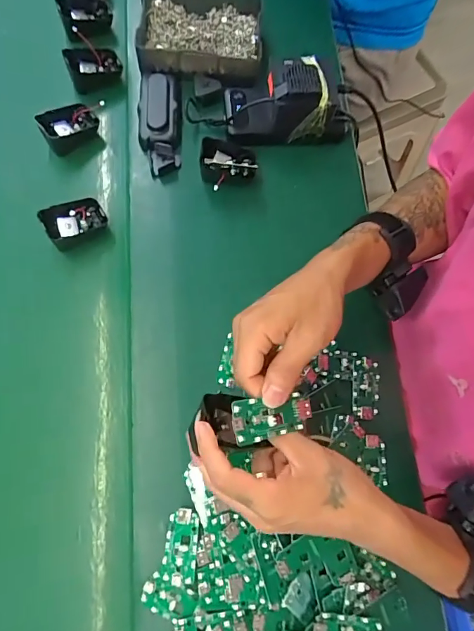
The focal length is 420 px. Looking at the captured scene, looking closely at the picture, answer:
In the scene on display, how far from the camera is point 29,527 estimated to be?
1.969ft

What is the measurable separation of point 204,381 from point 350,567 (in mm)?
229

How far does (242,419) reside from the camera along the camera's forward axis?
0.307 metres

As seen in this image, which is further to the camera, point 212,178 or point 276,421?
point 212,178

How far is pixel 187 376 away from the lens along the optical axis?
0.458 m

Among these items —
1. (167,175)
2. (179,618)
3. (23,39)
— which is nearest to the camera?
(179,618)

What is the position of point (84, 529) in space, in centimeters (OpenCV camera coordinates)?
(-22.4, 31.5, 61.9)

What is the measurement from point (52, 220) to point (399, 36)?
2.156ft

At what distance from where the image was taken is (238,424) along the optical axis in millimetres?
306

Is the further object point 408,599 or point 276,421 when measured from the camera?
point 408,599

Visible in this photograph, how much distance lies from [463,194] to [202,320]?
0.947 ft

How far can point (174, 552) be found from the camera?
0.401 meters

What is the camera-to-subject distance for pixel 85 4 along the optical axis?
1.879ft

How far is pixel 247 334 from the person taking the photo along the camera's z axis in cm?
31.2

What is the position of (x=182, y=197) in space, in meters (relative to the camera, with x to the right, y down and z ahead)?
(-0.068, -0.147, 0.524)

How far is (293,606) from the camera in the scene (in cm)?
38.5

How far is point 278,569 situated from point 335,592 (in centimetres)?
6.3

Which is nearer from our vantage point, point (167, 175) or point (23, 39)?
point (167, 175)

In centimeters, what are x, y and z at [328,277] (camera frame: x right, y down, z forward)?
(7.1, -3.0, 32.6)

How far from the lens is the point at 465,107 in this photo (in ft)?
1.247

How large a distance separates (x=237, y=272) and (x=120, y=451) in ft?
0.792

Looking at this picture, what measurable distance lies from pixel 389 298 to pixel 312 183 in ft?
0.732

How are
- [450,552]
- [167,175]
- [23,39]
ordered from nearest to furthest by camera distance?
1. [450,552]
2. [167,175]
3. [23,39]
